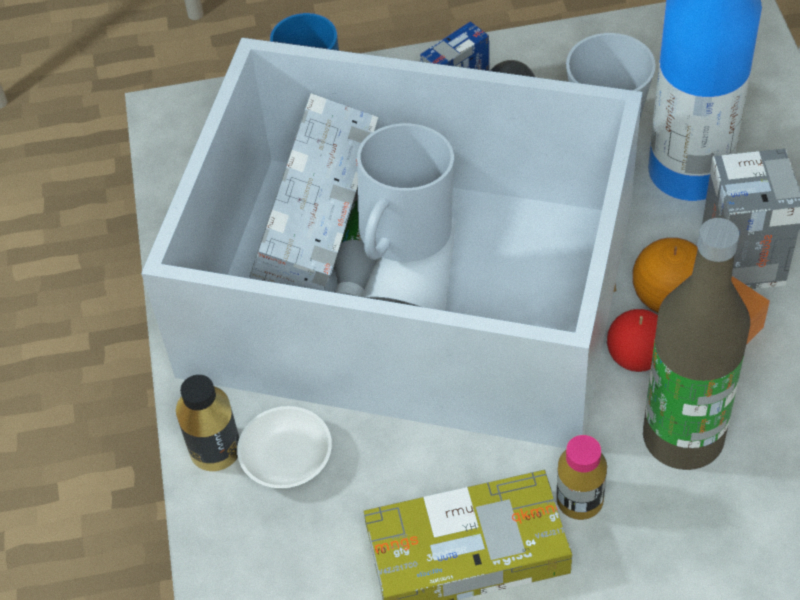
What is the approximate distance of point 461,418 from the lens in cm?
142.9

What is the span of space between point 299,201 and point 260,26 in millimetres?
1321

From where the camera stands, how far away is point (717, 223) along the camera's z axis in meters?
1.192

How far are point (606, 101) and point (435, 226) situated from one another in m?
0.210

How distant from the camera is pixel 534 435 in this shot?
1.422m

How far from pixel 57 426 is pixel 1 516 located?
158mm

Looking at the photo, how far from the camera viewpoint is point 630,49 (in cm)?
160.3

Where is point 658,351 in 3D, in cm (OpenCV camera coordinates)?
(21.9, 4.4, 130.0)

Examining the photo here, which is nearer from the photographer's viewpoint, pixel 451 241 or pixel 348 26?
pixel 451 241

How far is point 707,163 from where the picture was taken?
154.5 centimetres

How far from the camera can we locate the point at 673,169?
1.564m

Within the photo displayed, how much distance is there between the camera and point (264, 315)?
4.490 feet

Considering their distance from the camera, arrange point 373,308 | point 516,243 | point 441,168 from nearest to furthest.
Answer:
point 373,308 < point 441,168 < point 516,243

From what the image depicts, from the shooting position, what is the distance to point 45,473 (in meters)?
2.197

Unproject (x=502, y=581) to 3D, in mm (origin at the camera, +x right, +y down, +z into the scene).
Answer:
(89, 245, 1334)

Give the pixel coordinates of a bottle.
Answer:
(581, 478)

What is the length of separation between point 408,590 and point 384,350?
212 mm

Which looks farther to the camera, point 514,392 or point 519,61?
point 519,61
